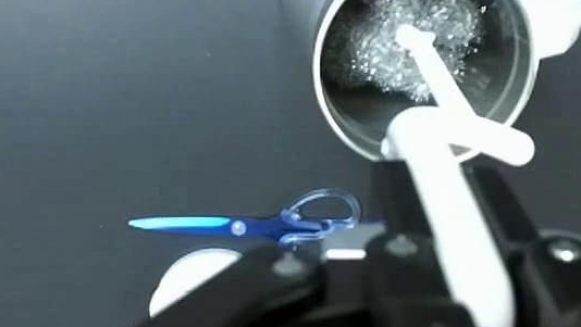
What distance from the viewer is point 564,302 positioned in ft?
0.370

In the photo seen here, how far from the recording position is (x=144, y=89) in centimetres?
53.3

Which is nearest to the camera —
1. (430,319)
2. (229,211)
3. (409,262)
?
(430,319)

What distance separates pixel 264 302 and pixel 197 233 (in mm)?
463

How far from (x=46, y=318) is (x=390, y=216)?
0.498m

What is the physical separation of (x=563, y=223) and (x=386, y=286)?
19.70 inches

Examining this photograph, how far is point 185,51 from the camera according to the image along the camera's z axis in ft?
1.722

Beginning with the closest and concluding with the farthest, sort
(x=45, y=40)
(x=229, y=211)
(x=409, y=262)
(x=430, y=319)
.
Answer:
(x=430, y=319) < (x=409, y=262) < (x=45, y=40) < (x=229, y=211)

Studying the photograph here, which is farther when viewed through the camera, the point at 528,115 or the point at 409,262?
the point at 528,115

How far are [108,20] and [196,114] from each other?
0.279 feet

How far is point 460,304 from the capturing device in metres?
0.105

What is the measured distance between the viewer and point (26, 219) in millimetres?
564

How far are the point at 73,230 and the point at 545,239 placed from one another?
1.570 ft

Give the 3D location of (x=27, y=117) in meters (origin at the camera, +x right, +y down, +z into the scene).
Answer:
(-0.177, -0.031, 0.537)

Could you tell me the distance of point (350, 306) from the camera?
122 mm

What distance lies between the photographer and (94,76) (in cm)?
52.9

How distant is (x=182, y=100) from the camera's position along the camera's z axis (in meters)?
0.537

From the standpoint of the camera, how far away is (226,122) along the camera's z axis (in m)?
0.543

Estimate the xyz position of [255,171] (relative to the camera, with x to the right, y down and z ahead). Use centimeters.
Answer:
(-2.5, 0.5, 55.7)

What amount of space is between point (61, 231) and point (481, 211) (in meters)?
0.466

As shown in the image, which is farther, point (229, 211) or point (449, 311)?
point (229, 211)

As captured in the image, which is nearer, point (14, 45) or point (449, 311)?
point (449, 311)

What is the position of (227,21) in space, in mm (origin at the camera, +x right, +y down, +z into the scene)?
(-41, -93, 519)
